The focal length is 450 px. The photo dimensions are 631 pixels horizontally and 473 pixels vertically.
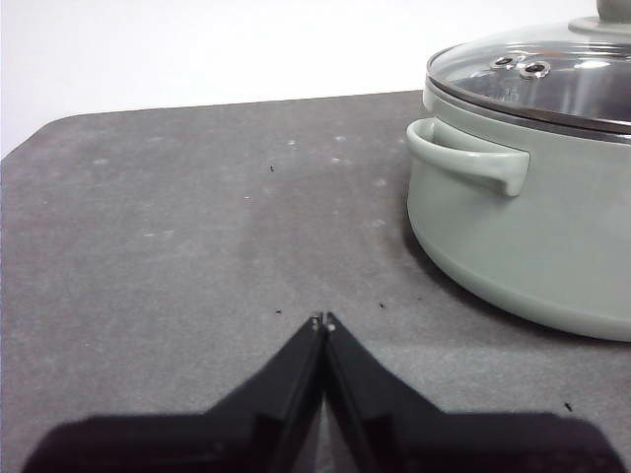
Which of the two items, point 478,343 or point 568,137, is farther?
point 478,343

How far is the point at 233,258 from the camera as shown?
363 millimetres

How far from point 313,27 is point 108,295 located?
0.53 metres

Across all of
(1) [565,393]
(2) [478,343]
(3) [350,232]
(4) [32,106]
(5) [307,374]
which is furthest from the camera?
(4) [32,106]

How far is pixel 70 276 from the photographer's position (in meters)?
0.35

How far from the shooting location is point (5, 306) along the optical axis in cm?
32.1

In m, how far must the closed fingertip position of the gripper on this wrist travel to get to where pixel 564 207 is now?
0.16

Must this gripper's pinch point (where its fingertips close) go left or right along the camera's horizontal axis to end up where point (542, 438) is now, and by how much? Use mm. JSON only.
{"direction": "right", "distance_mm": 25}

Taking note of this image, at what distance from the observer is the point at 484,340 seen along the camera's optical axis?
27.9cm

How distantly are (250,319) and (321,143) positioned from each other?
0.32 meters

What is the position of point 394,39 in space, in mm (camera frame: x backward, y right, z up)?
(-723, 116, 318)

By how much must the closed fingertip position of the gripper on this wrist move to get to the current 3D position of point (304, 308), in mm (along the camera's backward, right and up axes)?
(-187, -14, -20)

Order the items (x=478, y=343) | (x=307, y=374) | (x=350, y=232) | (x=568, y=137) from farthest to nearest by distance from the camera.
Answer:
(x=350, y=232), (x=478, y=343), (x=568, y=137), (x=307, y=374)

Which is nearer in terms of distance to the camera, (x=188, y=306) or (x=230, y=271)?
(x=188, y=306)

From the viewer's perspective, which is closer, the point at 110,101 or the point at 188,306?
the point at 188,306

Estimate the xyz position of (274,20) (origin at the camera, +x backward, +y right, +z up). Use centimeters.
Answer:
(-67.5, -7.2, 32.6)

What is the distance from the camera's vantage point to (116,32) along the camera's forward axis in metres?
0.64

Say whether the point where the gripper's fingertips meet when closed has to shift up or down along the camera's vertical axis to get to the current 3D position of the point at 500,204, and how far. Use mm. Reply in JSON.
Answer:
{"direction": "up", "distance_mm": 47}

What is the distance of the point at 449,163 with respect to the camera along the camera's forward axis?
0.755 feet

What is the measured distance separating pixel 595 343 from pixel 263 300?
8.39 inches

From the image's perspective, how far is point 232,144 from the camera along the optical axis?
57.4 cm

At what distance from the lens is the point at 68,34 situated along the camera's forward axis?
634 millimetres

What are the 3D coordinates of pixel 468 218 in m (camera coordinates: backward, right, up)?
(-0.266, 0.087, 0.011)

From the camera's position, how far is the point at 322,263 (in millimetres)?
353

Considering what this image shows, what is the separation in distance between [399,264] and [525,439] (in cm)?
29.8

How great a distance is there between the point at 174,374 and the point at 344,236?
0.18 m

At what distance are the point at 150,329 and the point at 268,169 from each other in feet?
0.83
